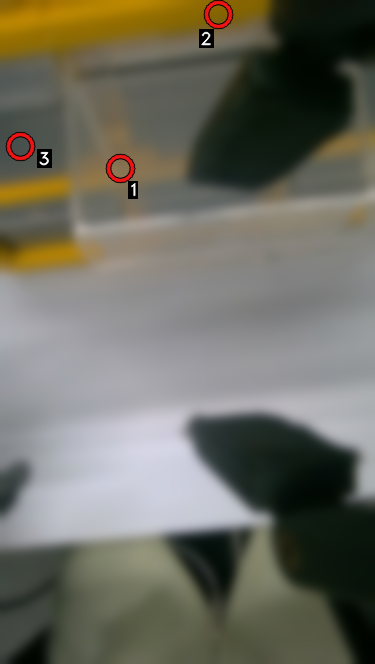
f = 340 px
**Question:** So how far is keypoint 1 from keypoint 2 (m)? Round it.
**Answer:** 0.10 meters

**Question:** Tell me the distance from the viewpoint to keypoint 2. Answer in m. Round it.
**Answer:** 0.13 meters

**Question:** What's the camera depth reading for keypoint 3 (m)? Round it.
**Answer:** 0.19 meters

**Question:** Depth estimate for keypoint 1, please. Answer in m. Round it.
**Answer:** 0.21 meters

